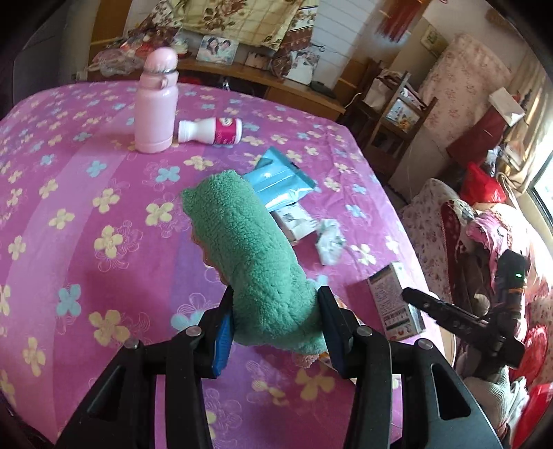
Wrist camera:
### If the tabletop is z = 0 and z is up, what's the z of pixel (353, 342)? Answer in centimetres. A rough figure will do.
Its height is 14 centimetres.

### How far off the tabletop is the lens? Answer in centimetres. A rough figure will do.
The camera is at 20 centimetres.

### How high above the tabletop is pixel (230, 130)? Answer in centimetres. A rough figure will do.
It's 4 centimetres up.

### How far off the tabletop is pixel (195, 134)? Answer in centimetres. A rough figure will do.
Its height is 2 centimetres.

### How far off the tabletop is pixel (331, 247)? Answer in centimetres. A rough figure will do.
It's 2 centimetres up.

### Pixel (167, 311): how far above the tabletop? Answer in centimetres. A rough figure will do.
It's 0 centimetres up.

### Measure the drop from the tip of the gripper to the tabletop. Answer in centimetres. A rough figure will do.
I'd estimate 8 centimetres.

